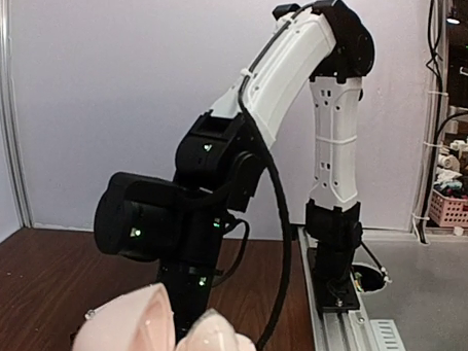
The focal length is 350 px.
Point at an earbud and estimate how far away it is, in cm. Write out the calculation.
Location: (212, 342)
Opposite edges: (186, 342), (237, 342)
Size in the image = 237 - 186 = 51 px
Physical size ≈ 1.2 cm
Depth = focal length · physical size / size in the image = 350 · 1.2 / 51 = 8.2 cm
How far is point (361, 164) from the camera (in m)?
0.699
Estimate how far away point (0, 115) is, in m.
0.761
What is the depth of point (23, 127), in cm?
79.6
